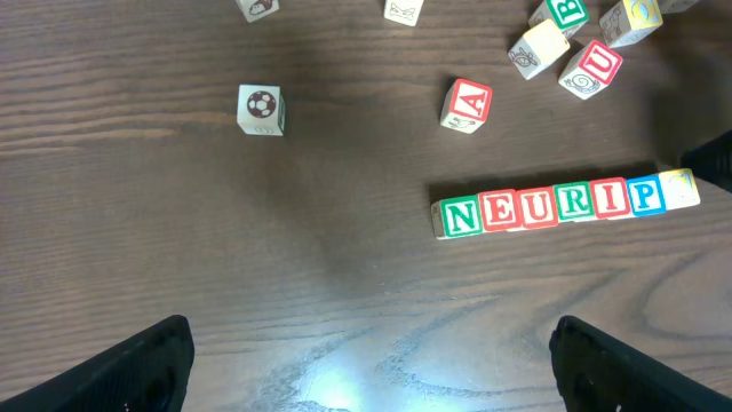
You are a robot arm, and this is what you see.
How much reach is still needed along the approach axis to get level with the cube seen at (260, 113) (millimeters)? A rough figure will do. Format: JSON -> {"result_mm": 204}
how to center the jaws on the cube seen at (260, 113)? left or right, up or down, how much
Use millimeters. A rough figure will do. Format: JSON Count right and down as positive. -> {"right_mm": -80, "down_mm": -13}
